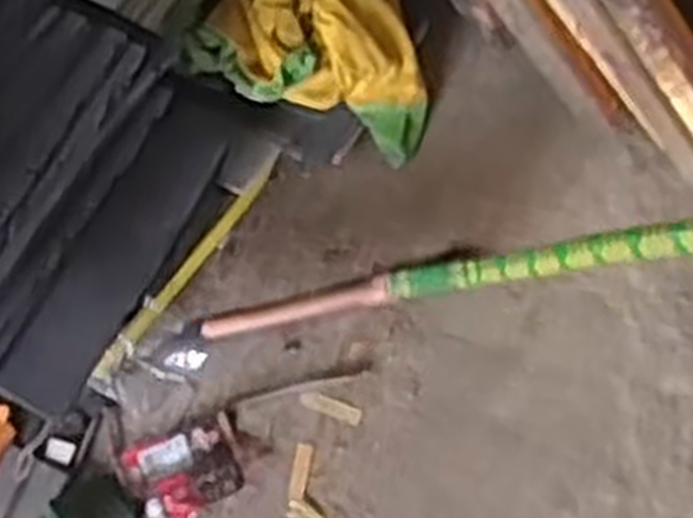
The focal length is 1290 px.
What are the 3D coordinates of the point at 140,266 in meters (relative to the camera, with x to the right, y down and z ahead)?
(-0.187, 0.006, 1.175)

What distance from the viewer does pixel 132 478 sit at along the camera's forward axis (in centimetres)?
118.7

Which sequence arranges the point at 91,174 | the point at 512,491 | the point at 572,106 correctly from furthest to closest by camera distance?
the point at 572,106
the point at 512,491
the point at 91,174

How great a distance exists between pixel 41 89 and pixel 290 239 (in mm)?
349

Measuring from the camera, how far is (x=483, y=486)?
1.19 m

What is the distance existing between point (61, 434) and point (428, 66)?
0.51m

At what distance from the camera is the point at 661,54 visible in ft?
3.76

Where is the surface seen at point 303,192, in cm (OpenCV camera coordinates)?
(-4.4, -6.8, 131.7)

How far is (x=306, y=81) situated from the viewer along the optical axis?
48.15 inches

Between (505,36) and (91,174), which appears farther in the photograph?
(505,36)

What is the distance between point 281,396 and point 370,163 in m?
0.27

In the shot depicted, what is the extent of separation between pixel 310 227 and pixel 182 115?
0.560ft

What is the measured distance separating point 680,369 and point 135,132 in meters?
0.54

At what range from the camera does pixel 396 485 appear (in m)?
1.19

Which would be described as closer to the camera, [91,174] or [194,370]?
[91,174]

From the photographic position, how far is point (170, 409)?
48.13 inches

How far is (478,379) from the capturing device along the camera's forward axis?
122.6cm

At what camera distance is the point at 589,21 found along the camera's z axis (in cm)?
117.4

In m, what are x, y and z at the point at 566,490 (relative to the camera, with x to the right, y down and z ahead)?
(0.199, 0.209, 1.187)

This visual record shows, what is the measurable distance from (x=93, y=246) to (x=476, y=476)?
40.6cm

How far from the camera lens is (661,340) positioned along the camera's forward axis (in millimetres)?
1204

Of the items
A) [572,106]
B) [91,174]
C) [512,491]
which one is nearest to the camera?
[91,174]

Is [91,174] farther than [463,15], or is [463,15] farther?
[463,15]
